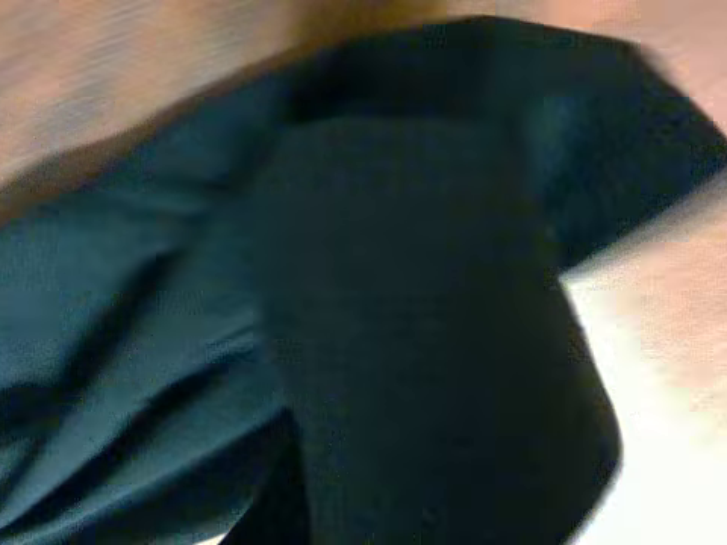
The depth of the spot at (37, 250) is 11.9 centimetres.
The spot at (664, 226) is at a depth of 13.0 centimetres.
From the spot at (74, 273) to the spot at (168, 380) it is 4.1 centimetres.
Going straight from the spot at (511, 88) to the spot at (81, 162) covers 10.0 centimetres.
